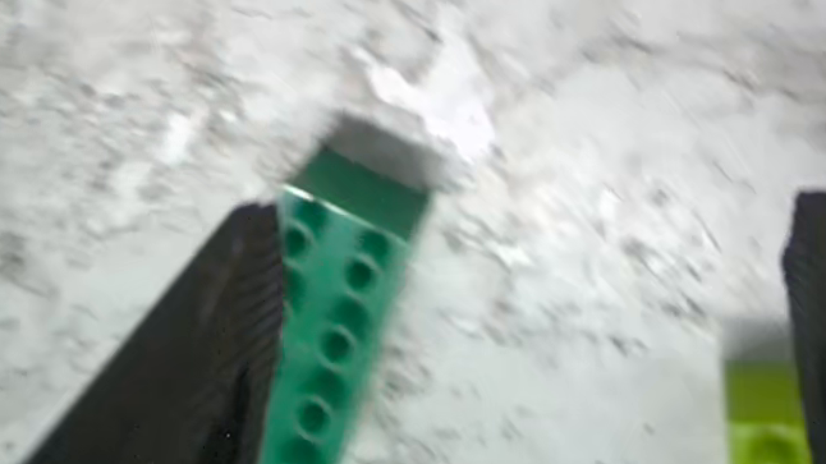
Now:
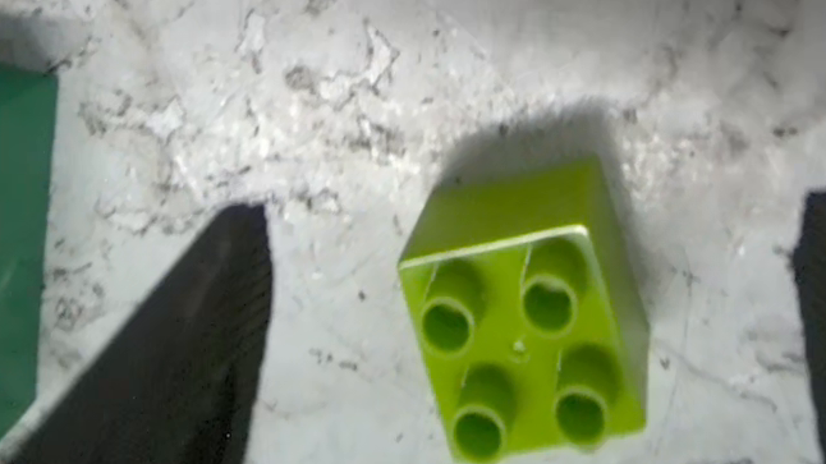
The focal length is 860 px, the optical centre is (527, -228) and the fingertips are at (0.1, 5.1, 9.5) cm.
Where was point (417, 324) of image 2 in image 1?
out of view
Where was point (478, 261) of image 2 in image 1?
[787, 438]
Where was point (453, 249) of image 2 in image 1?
[766, 423]
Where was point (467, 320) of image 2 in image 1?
out of view
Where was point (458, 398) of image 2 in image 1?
out of view
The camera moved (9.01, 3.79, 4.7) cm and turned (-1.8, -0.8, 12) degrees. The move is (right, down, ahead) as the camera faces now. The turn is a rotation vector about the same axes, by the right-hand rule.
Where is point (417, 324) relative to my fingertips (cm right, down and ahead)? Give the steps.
Match in image 1: out of view, so can't triangulate
Depth ≈ 13.0 cm
Right of the camera ≈ -1.7 cm
Down from the camera ≈ 7.8 cm
Offset = (right, down, depth) − fingertips = (-1.7, 7.8, 13.0) − (0.1, 5.1, 9.5) = (-1.8, 2.7, 3.5) cm
Would the fingertips close on that exact spot? no
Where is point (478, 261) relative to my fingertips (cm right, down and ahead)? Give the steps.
Match in image 1: (787, 438)
Lens distortion: small
Corrected for the turn = (787, 438) rotated by (1.8, 0.8, -12) degrees = (922, 331)
Disparity in x = 922 − 478 = 444 px
Pixels from centre = 922 − 527 = 395 px
Depth = (focal length × move right − pixels from centre × move ahead) ÷ disparity = (860 × 9.01 − 395 × 4.7) ÷ 444 = (7748.6 − 1856.5) ÷ 444 = 5892.1 ÷ 444 = 13.3 cm
Right of the camera ≈ -0.7 cm
Down from the camera ≈ 7.1 cm
Offset = (right, down, depth) − fingertips = (-0.7, 7.1, 13.3) − (0.1, 5.1, 9.5) = (-0.8, 2.0, 3.8) cm
Would the fingertips close on that exact spot? no
